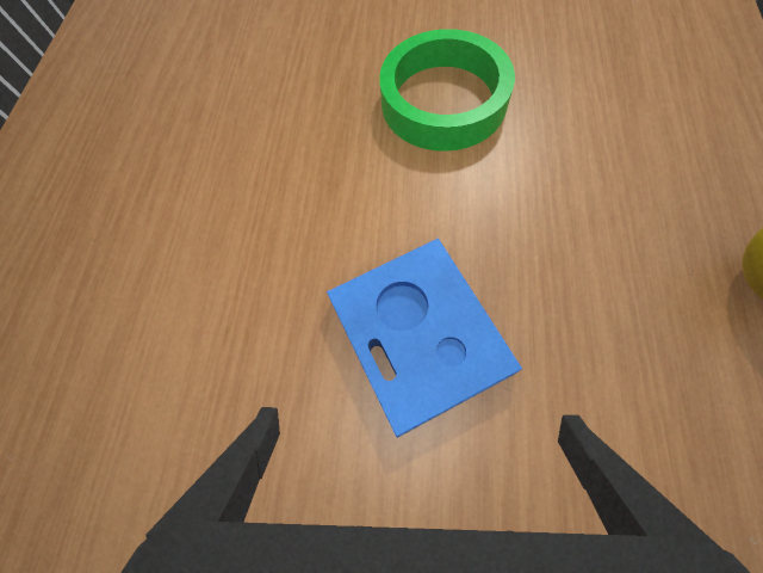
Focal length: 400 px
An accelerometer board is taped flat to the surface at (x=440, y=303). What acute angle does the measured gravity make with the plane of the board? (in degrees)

90 deg.

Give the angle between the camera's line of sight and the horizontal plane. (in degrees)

68 deg.

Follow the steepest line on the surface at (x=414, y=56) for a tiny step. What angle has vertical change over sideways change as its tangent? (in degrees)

89 deg.

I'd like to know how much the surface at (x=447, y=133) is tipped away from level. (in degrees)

89 deg.

